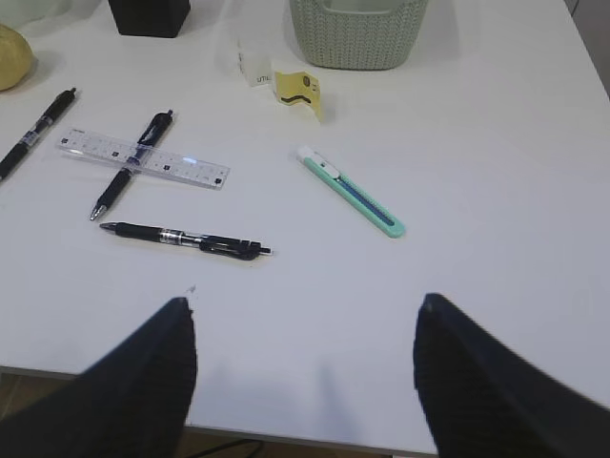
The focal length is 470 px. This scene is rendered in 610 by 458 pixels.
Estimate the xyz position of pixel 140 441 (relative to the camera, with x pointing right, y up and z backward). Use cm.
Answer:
(-3.0, -4.1, -8.4)

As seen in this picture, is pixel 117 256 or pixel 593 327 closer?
pixel 593 327

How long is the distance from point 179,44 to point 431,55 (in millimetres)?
303

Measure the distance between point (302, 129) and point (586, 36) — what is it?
53.0 centimetres

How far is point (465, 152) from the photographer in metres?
0.458

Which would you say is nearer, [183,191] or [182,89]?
[183,191]

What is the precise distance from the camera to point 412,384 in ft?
1.059

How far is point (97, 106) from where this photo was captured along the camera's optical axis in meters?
0.503

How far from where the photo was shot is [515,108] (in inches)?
19.51

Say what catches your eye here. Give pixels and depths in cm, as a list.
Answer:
- pen (186, 239): 38.8 cm

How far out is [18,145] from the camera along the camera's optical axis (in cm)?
45.3

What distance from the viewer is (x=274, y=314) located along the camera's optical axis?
0.354 metres

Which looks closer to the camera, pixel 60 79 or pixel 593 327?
pixel 593 327

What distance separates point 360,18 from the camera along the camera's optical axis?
47.5cm

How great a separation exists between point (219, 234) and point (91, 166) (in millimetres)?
153

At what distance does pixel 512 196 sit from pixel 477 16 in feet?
0.976

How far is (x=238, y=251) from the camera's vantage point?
0.378 m

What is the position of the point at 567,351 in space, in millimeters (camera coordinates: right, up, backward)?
(186, -100, -337)
